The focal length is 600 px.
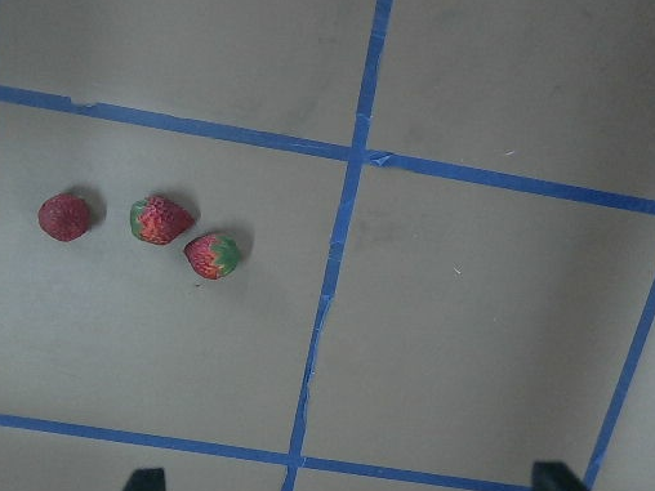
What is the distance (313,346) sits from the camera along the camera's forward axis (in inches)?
17.13

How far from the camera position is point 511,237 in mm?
426

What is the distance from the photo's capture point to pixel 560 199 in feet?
1.38

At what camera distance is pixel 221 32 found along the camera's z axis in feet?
1.24

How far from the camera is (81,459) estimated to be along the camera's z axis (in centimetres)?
44.3

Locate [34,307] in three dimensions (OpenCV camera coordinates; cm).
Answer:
(-20.7, 4.4, 41.2)

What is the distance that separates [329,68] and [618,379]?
31.5cm

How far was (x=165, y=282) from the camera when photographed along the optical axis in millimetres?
415

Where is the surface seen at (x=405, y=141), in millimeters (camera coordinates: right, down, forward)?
(52, -69, 404)

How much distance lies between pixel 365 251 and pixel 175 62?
17.7 cm

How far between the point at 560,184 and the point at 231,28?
0.24 meters

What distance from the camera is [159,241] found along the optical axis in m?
0.38

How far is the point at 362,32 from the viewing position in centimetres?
38.5

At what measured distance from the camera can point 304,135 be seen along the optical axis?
398 millimetres

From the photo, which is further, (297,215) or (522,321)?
(522,321)

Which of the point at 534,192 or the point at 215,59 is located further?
the point at 534,192

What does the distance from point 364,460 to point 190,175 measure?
0.831 ft

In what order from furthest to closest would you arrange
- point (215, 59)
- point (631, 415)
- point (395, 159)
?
point (631, 415) > point (395, 159) > point (215, 59)

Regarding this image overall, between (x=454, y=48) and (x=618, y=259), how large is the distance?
19.1cm

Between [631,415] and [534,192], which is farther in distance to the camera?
[631,415]

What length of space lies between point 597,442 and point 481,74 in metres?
0.30

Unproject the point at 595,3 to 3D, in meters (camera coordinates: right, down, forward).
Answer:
(0.169, -0.154, 0.392)

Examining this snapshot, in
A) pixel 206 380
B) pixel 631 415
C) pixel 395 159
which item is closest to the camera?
pixel 395 159
